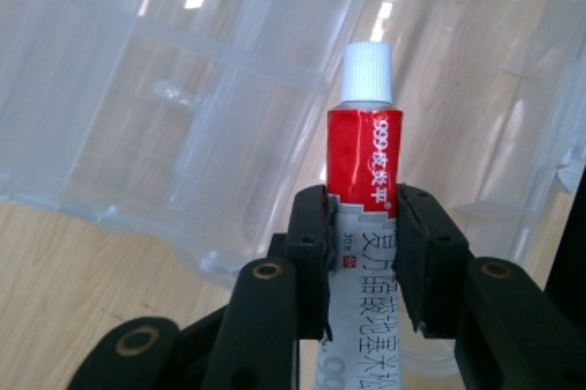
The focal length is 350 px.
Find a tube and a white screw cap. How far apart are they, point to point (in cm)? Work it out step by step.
Tube: pixel (358, 361), depth ≈ 9.6 cm
White screw cap: pixel (365, 86), depth ≈ 9.4 cm
Difference in the image plane ≈ 7.4 cm
Depth difference = 9.6 − 9.4 = 0.2 cm
Straight-line distance = √(difference in the image plane² + depth difference²) = √(7.4² + 0.2²) = 7.4 cm
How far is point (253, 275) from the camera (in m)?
0.071
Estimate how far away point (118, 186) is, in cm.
32.2
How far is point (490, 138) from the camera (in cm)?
28.2
